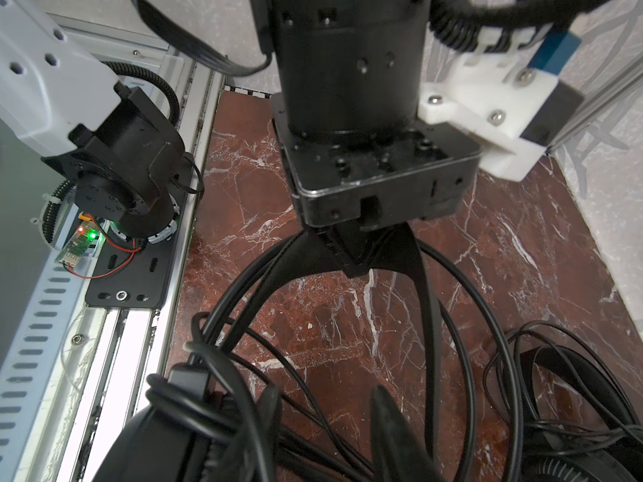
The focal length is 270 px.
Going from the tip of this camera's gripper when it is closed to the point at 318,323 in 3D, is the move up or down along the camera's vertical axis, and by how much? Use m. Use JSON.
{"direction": "down", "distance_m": 0.043}

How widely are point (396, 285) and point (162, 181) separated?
0.979ft

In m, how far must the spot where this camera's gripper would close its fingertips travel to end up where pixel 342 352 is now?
0.24

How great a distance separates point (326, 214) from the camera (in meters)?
0.09

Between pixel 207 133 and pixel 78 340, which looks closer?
pixel 78 340

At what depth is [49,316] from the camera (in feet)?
0.88

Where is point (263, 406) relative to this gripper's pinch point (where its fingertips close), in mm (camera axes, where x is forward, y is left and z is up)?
(-14, 16, 5)

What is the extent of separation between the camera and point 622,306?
46.6 centimetres

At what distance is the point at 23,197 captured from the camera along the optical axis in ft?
1.00

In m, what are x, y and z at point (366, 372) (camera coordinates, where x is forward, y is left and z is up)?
(0.320, -0.053, -0.146)

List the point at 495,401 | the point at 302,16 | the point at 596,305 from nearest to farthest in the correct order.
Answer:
1. the point at 302,16
2. the point at 495,401
3. the point at 596,305

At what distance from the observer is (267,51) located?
9.9cm

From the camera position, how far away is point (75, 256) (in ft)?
0.93

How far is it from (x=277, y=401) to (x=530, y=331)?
1.430 ft

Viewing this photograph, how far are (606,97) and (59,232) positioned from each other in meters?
0.92

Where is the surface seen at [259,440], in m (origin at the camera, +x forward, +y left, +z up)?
(0.069, 0.016, -0.047)

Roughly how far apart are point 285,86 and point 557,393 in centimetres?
49.5

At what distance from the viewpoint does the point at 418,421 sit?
1.021ft

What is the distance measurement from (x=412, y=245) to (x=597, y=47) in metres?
0.63

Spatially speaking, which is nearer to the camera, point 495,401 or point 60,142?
point 60,142

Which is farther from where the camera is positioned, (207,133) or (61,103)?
(207,133)

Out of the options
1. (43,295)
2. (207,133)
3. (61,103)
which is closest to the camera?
(61,103)

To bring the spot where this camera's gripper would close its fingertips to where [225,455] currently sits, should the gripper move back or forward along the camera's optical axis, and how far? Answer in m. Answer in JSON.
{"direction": "back", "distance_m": 0.030}

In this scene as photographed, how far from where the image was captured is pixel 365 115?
97mm

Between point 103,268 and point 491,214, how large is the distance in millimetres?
571

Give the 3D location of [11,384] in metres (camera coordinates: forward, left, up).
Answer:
(0.240, 0.276, -0.120)

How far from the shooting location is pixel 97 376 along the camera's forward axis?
25.8 centimetres
